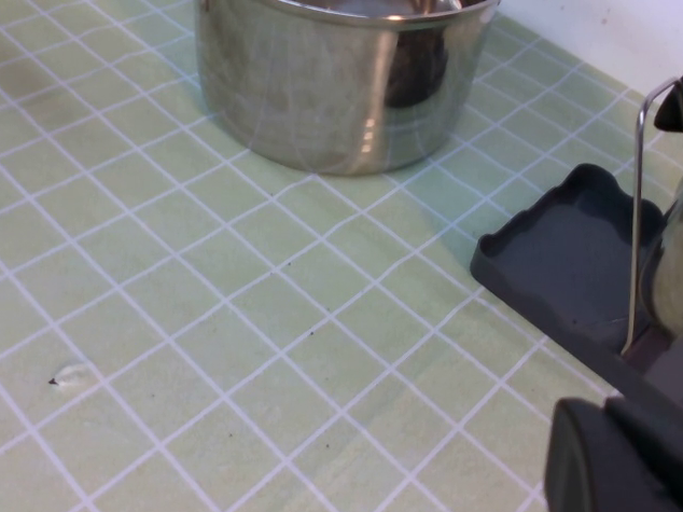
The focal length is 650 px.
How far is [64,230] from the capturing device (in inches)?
15.95

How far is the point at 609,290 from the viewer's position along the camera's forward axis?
1.432ft

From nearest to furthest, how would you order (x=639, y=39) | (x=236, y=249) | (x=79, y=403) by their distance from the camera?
1. (x=79, y=403)
2. (x=236, y=249)
3. (x=639, y=39)

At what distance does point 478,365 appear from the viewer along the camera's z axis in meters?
0.384

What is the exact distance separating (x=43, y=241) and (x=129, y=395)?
119 millimetres

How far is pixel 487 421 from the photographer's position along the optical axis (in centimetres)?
36.2

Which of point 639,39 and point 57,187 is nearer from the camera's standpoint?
point 57,187

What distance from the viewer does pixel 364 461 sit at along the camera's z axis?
1.113ft

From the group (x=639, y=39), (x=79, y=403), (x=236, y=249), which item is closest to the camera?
(x=79, y=403)

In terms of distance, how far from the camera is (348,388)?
36.4 cm

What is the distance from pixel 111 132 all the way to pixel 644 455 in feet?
1.433

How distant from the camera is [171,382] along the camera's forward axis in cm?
35.3

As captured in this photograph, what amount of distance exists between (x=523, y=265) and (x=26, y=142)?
1.128 ft

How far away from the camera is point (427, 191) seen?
468mm

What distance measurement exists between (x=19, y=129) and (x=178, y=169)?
0.365ft

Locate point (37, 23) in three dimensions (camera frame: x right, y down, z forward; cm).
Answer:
(-23.6, -18.1, 51.5)

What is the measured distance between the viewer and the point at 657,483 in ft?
0.286

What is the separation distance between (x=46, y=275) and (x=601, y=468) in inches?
14.18

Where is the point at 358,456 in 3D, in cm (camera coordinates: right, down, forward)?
(0.9, 10.5, 34.0)

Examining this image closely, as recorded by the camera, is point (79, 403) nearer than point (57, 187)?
Yes

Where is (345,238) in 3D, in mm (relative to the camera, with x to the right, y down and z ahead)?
(2, -11, 430)

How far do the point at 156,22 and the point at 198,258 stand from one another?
240 mm

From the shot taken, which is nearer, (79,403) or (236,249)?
(79,403)
